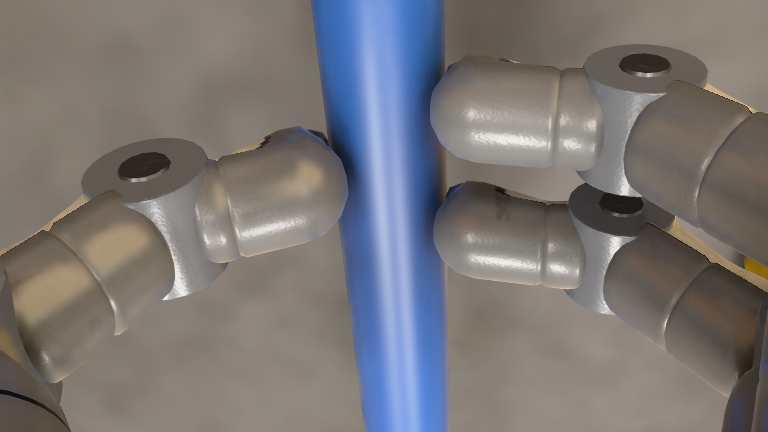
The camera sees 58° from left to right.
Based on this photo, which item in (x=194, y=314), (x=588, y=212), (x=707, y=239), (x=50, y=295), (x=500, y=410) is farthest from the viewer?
(x=500, y=410)

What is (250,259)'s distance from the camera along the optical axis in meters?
0.210

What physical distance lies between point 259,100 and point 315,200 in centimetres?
8.1

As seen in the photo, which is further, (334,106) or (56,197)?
(56,197)

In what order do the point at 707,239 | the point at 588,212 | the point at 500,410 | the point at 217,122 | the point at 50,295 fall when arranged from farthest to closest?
the point at 500,410 > the point at 707,239 > the point at 217,122 > the point at 588,212 > the point at 50,295

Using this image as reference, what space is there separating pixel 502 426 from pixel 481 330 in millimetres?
51

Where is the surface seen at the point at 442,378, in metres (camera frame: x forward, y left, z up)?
(0.147, -0.012, -0.034)

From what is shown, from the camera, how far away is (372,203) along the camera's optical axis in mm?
115

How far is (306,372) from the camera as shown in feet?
0.785

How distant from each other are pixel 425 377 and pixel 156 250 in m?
0.067

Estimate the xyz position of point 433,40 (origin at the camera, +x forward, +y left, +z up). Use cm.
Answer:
(10.2, -0.7, 2.6)

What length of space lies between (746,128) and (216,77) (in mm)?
129

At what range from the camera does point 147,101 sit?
0.588ft

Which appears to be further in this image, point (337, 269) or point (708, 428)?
point (708, 428)

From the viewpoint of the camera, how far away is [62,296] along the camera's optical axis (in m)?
0.087

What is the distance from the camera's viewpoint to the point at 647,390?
0.797 feet

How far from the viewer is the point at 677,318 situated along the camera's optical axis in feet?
0.311

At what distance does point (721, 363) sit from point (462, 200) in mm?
44

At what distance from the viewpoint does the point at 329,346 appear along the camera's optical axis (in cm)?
23.2

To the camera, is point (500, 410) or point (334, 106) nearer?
point (334, 106)

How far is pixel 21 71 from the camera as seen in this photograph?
17.5 cm

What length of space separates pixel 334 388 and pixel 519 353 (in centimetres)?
6.5

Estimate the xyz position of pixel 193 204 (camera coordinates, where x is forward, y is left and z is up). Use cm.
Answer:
(10.1, 2.8, 0.2)
